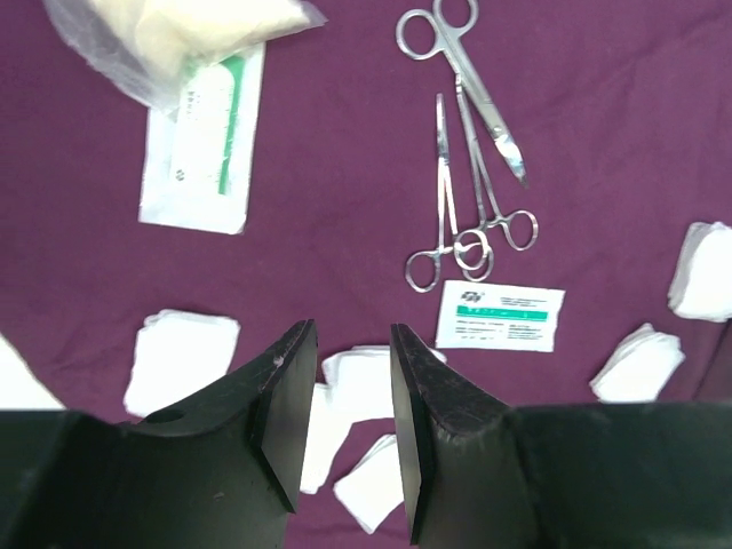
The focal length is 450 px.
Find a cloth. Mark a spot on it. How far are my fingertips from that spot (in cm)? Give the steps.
Where the fingertips would meet: at (351, 329), depth ~ 14.9 cm
Cloth: at (700, 292), depth ~ 33.4 cm
Forward = object depth - fingertip depth = 33.4 - 14.9 = 18.5 cm
Right of the fingertips ~ 25.6 cm
Down from the fingertips ~ -0.8 cm
Total distance = sqrt(forward**2 + right**2 + down**2) = sqrt(18.5**2 + 25.6**2 + (-0.8)**2) = 31.6 cm
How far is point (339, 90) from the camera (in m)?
0.268
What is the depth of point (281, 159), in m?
0.271
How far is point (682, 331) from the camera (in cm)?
36.1
